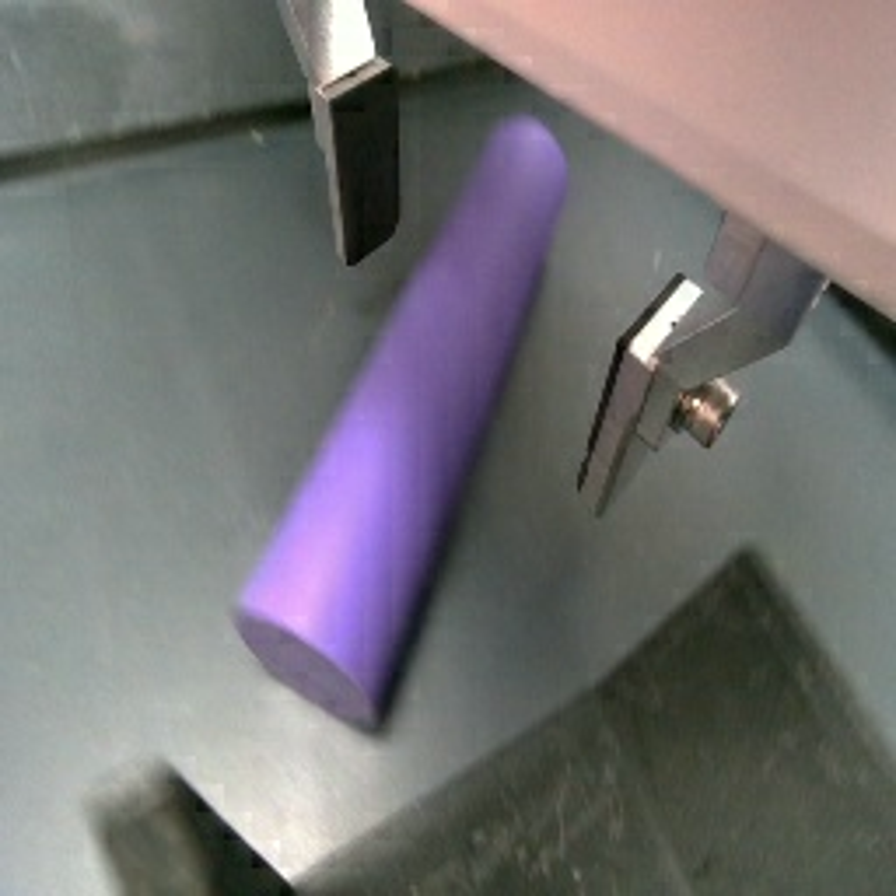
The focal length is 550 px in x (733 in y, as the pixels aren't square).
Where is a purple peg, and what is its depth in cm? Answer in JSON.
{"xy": [327, 610], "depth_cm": 10.6}
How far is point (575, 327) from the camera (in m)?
0.19
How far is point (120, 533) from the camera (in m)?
0.14
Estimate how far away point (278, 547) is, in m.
0.11
